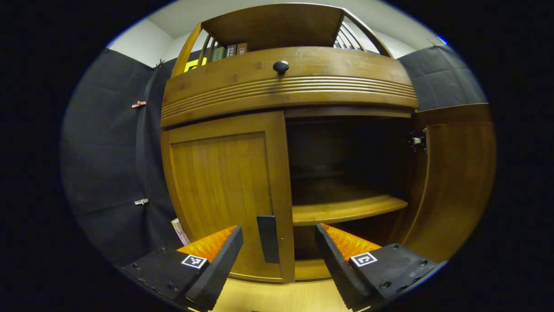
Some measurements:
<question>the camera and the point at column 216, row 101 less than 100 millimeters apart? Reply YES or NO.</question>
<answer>NO.</answer>
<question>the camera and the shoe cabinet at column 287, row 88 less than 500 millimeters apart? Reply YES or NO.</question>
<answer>YES.</answer>
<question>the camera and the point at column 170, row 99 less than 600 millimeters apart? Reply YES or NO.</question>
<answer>YES.</answer>
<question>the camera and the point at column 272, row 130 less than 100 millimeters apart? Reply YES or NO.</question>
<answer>NO.</answer>
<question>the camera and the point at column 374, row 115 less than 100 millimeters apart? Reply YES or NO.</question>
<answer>NO.</answer>
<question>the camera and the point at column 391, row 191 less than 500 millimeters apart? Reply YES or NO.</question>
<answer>YES.</answer>
